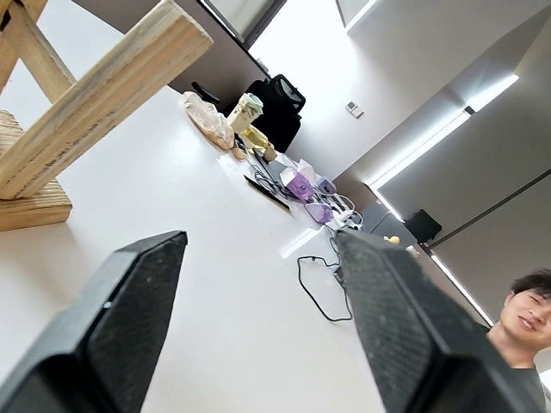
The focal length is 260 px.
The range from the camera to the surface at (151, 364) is 2.9 inches.
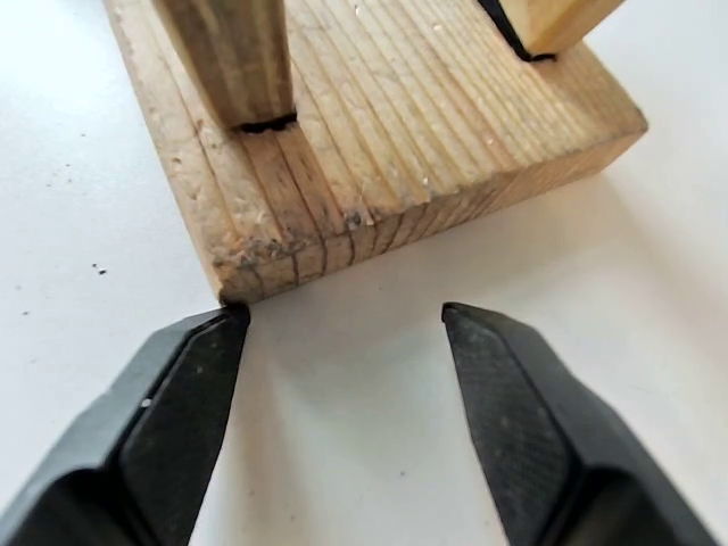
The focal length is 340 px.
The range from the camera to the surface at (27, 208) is 4.0 inches.
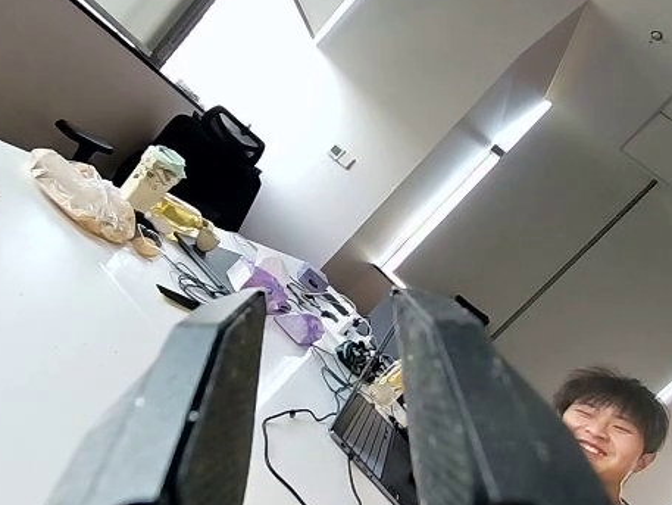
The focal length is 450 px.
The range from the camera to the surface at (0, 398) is 14.2 inches.
